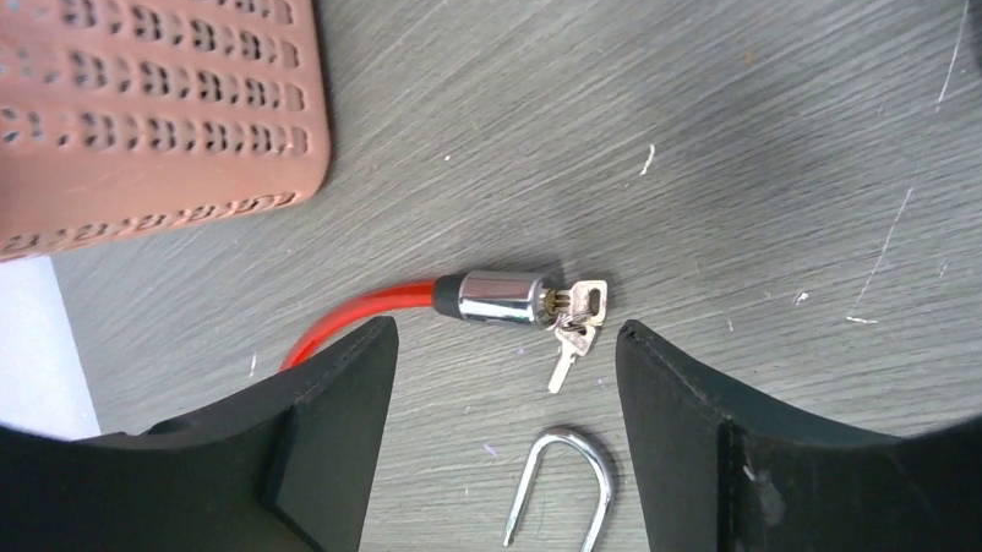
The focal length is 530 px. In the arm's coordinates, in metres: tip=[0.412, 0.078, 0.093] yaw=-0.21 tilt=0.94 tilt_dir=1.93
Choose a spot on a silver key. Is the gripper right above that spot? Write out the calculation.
Silver key: at (574, 343)
Where the gripper would land: (623, 288)
Offset right in the image ≈ -0.020 m
Offset up in the image ≈ -0.026 m
Image right, in the arm's axes = (cos(yaw), sin(yaw)) = (cos(-0.21), sin(-0.21)) = (0.978, -0.208)
Image up, in the arm's axes = (-sin(yaw), cos(yaw)) = (0.208, 0.978)
Move = offset right × image right + offset up × image up = -0.020 × (0.978, -0.208) + (-0.026) × (0.208, 0.978) = (-0.025, -0.021) m
Goal = tip + move = (0.412, 0.078) + (-0.025, -0.021) = (0.387, 0.057) m
Length of the move = √((-0.025)² + (-0.021)²) = 0.033 m
Lined up (within 0.02 m)? 0.033 ≥ 0.02, so no
